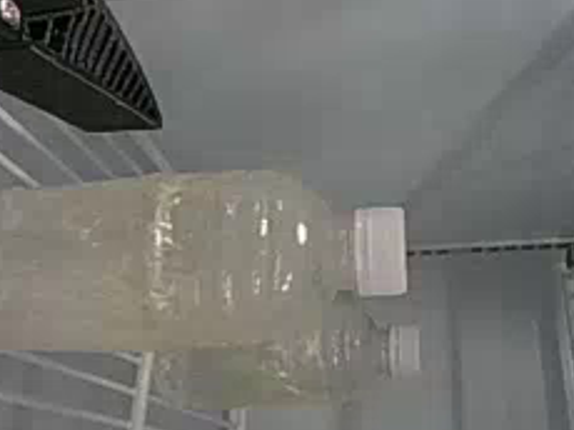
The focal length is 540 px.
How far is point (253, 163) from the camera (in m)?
0.345
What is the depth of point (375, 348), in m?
0.304
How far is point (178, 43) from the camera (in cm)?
25.2
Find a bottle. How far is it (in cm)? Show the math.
Location: (163, 261)
Edges: (164, 175), (173, 347)
Size in pixels = √((173 - 164)² + (347 - 175)²) = 172 px
Actual size ≈ 5.5 cm
Depth = focal length · actual size / size in pixels = 540 · 5.5 / 172 = 17.3 cm
